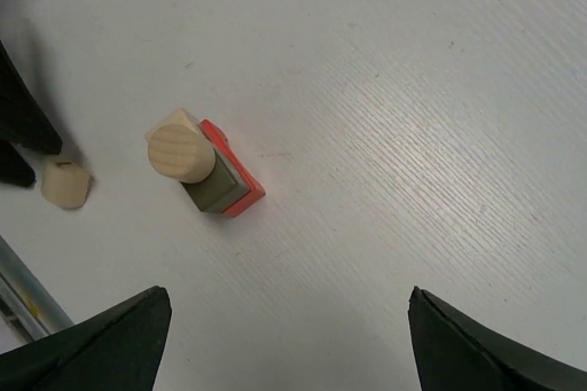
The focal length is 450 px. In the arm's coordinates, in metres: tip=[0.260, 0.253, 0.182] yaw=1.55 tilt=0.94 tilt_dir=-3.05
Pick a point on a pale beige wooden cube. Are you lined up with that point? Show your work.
Pale beige wooden cube: pixel (67, 181)
Going straight down, the gripper lands at: (336, 282)
Offset right in the image ≈ -0.203 m
Offset up in the image ≈ 0.074 m
Image right, in the arm's axes = (cos(yaw), sin(yaw)) = (cos(1.55), sin(1.55)) = (0.021, 1.000)
Image up, in the arm's axes = (-sin(yaw), cos(yaw)) = (-1.000, 0.021)
Move = offset right · image right + offset up · image up = -0.203 · (0.021, 1.000) + 0.074 · (-1.000, 0.021) = (-0.078, -0.201) m
New position = tip + move = (0.260, 0.253) + (-0.078, -0.201) = (0.182, 0.052) m
Length of the move = √((-0.078)² + (-0.201)²) = 0.216 m
Lined up (within 0.02 m)? 0.216 ≥ 0.02, so no
